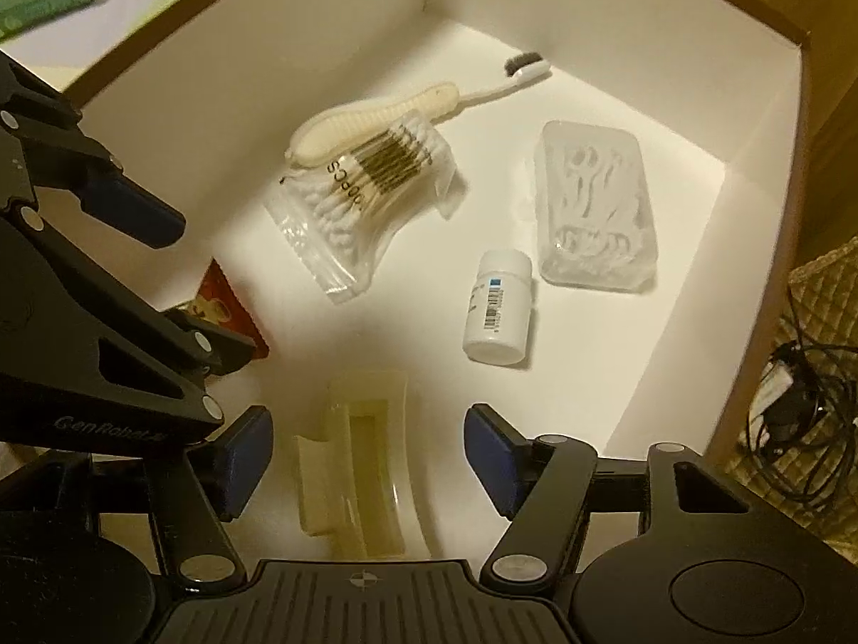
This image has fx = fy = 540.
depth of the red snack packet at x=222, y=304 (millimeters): 234
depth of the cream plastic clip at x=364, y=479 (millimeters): 191
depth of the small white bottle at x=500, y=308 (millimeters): 218
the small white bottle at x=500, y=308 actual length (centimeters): 5.2
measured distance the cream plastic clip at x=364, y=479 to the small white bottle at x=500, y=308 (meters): 0.089
